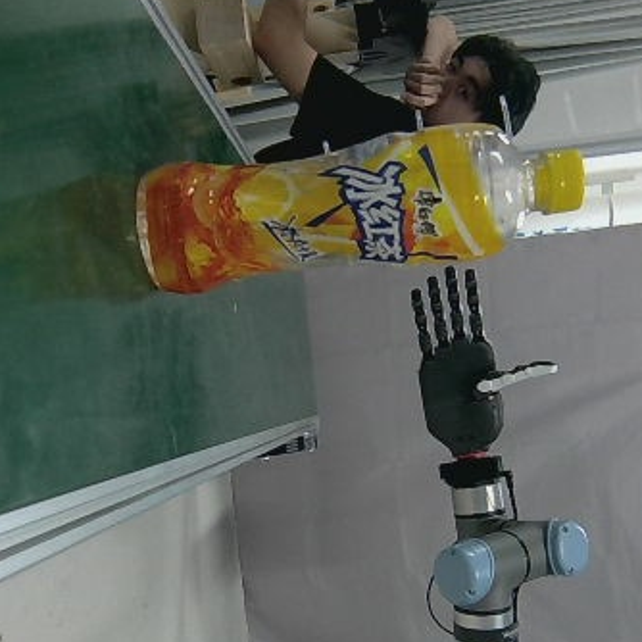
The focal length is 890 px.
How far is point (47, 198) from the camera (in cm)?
31.0
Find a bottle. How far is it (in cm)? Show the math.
Location: (441, 195)
Edge pixels: (139, 232), (584, 177)
Apparent size = √((584 - 139)² + (232 - 177)²) = 448 px
Physical size ≈ 21.6 cm
Distance = focal length · physical size / apparent size = 890 · 21.6 / 448 = 42.9 cm
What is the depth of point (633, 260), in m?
1.521
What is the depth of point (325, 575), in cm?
162.3
